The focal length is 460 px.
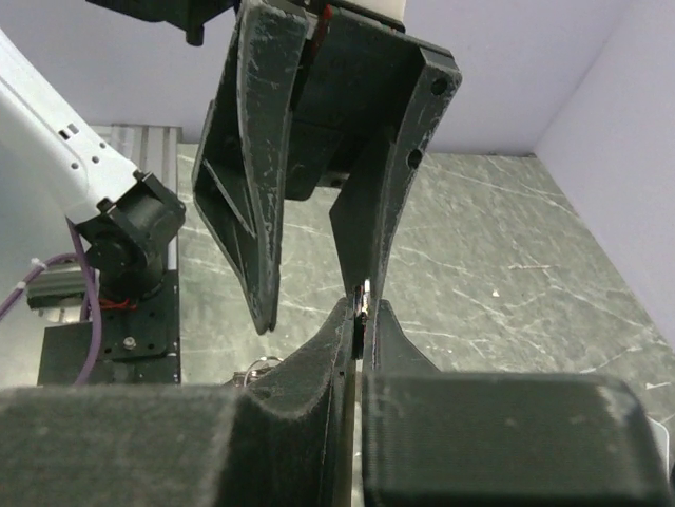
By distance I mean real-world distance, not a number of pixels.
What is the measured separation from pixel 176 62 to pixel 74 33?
121mm

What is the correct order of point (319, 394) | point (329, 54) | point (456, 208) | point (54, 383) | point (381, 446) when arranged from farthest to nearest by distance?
point (456, 208) > point (54, 383) > point (329, 54) > point (319, 394) > point (381, 446)

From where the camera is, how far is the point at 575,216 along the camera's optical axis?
827 mm

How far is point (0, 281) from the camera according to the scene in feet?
1.75

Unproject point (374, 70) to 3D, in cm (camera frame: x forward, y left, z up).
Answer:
(19.2, -1.6, 7.7)

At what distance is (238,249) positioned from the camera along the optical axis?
208 millimetres

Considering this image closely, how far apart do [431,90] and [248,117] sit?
7.8 cm

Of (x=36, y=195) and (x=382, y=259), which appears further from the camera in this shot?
(x=36, y=195)

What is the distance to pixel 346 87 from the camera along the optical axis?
0.20 metres

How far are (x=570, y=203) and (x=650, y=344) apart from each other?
31.1 centimetres

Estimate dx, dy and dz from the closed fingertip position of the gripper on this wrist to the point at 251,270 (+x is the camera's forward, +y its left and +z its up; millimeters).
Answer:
(46, 45, 11)

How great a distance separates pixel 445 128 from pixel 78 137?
0.64m

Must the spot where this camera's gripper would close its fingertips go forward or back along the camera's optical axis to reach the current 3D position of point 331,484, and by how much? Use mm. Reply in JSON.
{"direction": "back", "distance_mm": 85}

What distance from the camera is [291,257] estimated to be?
0.63 metres

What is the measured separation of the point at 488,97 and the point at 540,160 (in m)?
0.21

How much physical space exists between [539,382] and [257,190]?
15.6cm

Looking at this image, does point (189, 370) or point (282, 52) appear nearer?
point (282, 52)

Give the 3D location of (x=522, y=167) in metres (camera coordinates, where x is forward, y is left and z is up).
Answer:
(0.896, -0.376, 0.175)

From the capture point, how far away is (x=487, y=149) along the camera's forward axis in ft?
3.06

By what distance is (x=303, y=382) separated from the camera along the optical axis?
7.9cm

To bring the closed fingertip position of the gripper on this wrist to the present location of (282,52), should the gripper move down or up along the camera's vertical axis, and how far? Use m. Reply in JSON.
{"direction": "up", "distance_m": 0.088}

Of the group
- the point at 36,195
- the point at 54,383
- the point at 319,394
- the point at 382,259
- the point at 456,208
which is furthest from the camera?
the point at 456,208

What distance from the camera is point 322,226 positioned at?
2.236 ft

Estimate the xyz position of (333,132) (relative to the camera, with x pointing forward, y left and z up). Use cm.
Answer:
(21.3, 0.1, 5.6)

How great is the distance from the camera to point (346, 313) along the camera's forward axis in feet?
0.41

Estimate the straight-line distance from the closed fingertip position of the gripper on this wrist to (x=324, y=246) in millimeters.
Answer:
509

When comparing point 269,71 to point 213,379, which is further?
point 213,379
